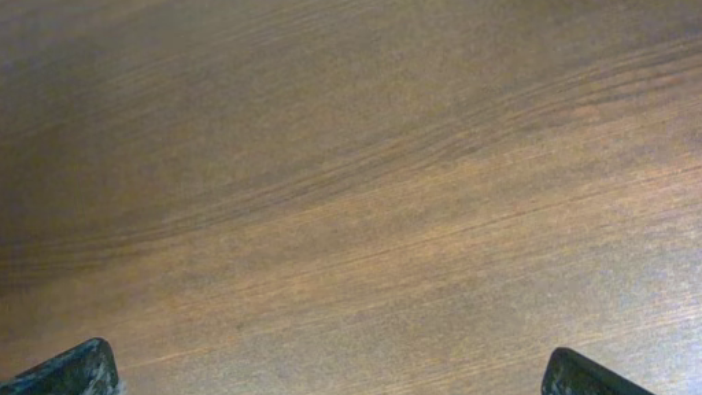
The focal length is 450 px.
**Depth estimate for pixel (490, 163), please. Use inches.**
From the viewpoint of this photo, pixel (490, 163) is 15in away.

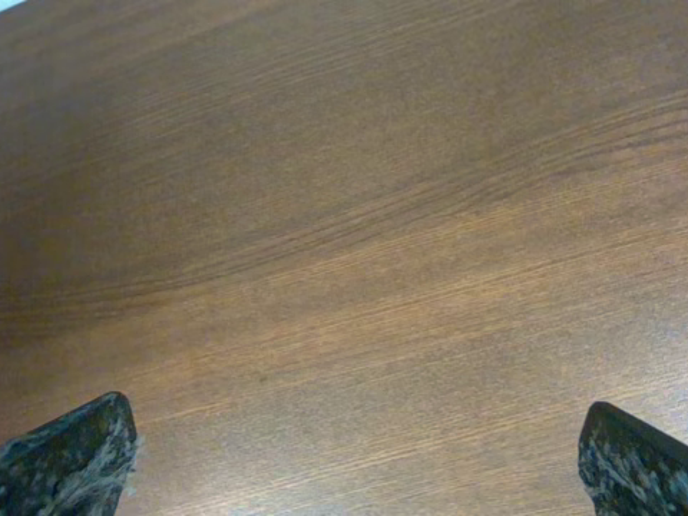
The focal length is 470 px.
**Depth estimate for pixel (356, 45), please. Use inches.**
From the viewpoint of this photo, pixel (356, 45) is 17in away.

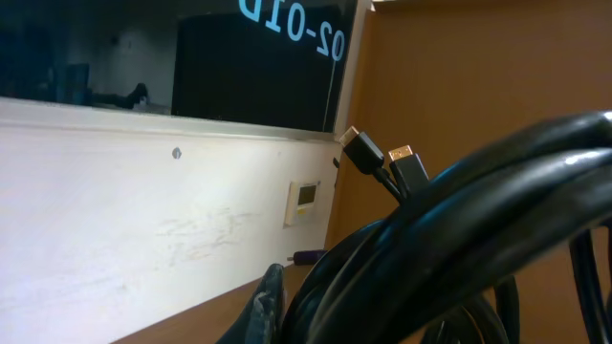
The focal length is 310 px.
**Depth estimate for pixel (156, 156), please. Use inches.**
From the viewpoint of this photo, pixel (156, 156) is 20in away.

